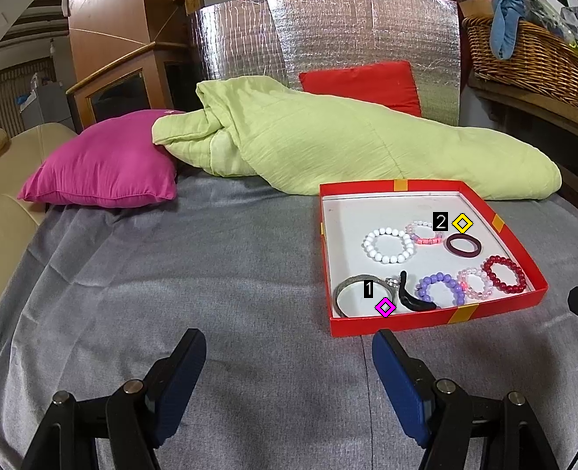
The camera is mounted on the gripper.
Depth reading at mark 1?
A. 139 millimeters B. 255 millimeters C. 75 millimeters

B. 255 millimeters

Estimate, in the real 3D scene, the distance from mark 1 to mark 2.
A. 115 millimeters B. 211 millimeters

B. 211 millimeters

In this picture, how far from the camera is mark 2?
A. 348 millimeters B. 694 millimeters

A. 348 millimeters

